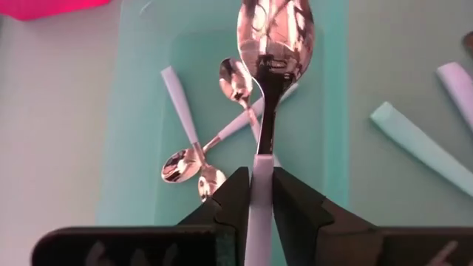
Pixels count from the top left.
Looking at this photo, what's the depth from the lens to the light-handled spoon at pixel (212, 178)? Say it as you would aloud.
twenty-two centimetres

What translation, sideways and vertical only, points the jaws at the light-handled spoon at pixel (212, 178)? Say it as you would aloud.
three centimetres to the left, then six centimetres down

